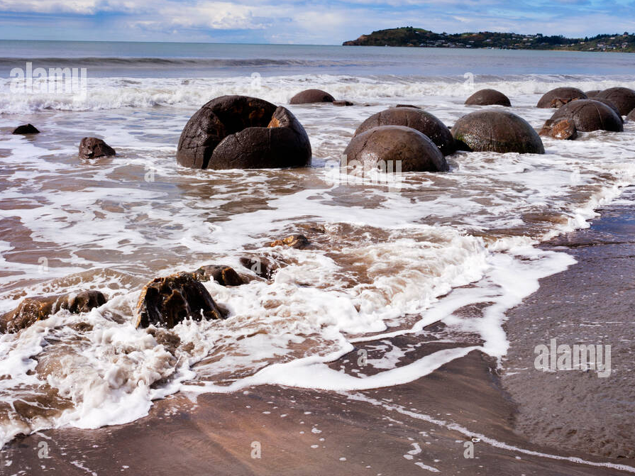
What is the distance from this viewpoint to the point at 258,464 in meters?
2.52

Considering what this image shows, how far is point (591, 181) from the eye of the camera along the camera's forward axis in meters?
8.43

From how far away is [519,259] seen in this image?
5.15m

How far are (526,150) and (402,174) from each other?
10.0ft

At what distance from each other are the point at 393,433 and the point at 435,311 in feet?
5.01

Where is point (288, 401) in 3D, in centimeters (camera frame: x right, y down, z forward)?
(-13, 77, 304)

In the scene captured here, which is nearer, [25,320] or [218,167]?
[25,320]

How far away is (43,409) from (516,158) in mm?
8594

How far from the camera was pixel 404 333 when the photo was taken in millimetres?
3844

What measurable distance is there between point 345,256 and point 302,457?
2744mm

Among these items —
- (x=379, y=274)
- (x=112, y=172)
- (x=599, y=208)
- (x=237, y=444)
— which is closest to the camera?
(x=237, y=444)

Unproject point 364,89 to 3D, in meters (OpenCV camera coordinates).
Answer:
(1.86, -5.90, 24.94)

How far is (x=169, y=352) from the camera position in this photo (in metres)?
3.51

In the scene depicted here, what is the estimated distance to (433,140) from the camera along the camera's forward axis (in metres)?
9.79

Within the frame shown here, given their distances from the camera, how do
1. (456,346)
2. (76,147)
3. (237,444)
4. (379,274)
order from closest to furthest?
(237,444), (456,346), (379,274), (76,147)

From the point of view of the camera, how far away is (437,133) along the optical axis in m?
9.85

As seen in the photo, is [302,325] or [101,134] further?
[101,134]

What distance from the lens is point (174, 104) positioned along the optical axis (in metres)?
19.8

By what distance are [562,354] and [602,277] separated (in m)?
1.45

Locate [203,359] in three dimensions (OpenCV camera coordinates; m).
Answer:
(-0.61, 0.65, 3.51)

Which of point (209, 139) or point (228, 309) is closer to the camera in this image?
point (228, 309)

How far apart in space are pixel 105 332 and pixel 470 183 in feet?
18.4

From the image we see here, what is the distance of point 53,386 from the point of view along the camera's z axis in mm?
3207
